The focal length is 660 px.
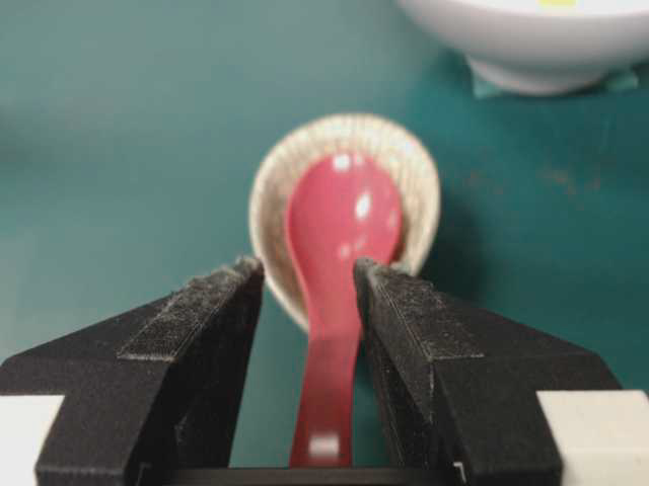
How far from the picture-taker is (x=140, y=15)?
346mm

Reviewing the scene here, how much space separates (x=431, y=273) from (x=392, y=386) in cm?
11.0

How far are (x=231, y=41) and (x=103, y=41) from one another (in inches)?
2.69

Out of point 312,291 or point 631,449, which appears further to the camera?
point 312,291

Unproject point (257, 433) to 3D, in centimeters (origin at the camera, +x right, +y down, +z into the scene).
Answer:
(-2.0, 5.6, 20.5)

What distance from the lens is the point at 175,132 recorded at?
0.290 m

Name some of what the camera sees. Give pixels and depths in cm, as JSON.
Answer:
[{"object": "spoon", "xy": [339, 263], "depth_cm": 21.7}]

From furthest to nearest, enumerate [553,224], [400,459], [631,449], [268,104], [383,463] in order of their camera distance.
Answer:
[268,104]
[553,224]
[383,463]
[400,459]
[631,449]

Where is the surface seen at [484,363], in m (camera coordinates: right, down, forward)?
(0.021, 0.014, 0.083)

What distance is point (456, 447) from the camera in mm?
79

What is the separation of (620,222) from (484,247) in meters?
0.049

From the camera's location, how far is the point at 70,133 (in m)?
0.297

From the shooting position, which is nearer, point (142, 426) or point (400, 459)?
point (142, 426)

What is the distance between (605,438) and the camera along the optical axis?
0.248ft

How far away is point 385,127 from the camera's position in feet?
0.760

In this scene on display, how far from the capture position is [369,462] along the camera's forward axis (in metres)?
0.196

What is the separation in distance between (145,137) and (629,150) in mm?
200

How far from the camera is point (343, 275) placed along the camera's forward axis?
212 mm
